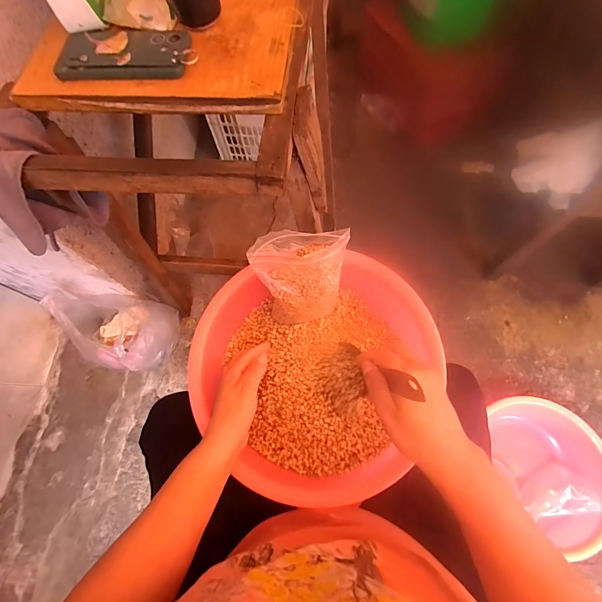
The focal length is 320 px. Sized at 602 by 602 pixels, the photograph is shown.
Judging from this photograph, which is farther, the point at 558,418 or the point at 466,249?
the point at 466,249

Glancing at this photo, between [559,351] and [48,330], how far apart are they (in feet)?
4.910

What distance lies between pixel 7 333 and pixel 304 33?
118.7 cm

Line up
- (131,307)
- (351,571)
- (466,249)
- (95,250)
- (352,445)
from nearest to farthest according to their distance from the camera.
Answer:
(351,571)
(352,445)
(95,250)
(131,307)
(466,249)

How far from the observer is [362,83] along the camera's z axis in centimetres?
129.7

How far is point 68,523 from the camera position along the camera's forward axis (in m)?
0.796

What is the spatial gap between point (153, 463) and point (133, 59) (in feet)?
1.805

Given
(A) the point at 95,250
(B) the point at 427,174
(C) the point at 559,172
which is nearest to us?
(C) the point at 559,172

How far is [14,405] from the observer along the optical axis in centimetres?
89.7

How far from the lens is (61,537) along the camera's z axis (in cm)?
79.1

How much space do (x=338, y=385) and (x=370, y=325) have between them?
0.130m

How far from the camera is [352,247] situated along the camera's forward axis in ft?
3.629

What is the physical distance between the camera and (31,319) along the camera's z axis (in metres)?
1.021

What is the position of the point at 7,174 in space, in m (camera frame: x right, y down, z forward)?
(-0.344, -0.149, 0.377)

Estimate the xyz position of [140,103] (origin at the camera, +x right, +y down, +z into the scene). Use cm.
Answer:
(-19.8, -24.4, 39.7)

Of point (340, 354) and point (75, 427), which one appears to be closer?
point (340, 354)

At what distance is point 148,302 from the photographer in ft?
2.910

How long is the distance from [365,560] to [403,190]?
1.097 metres

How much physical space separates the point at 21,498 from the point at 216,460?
2.825 feet

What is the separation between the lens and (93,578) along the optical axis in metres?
0.278

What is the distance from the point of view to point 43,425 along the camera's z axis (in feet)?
2.902

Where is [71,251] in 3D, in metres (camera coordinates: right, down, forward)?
(-0.470, -0.101, 0.657)

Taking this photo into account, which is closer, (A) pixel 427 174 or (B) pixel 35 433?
(B) pixel 35 433
